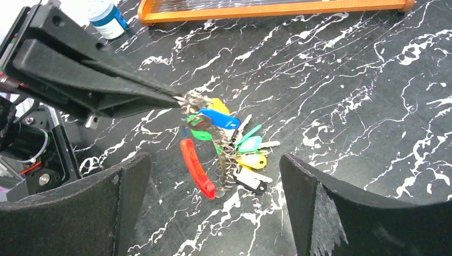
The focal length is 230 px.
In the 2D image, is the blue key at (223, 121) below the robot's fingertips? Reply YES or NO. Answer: NO
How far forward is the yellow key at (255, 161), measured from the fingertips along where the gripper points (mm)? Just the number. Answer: 84
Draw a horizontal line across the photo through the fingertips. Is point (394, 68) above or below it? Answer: above
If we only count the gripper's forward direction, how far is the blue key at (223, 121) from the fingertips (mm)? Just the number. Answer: 84
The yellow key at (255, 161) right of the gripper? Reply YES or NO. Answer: YES
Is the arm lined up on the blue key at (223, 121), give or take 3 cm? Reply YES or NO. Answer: NO
